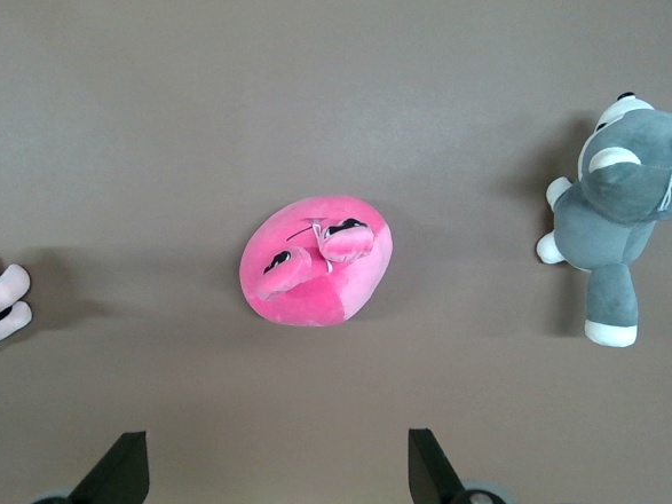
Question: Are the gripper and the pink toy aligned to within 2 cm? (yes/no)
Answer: No.

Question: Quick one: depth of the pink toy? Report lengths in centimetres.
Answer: 45.5 cm, roughly.

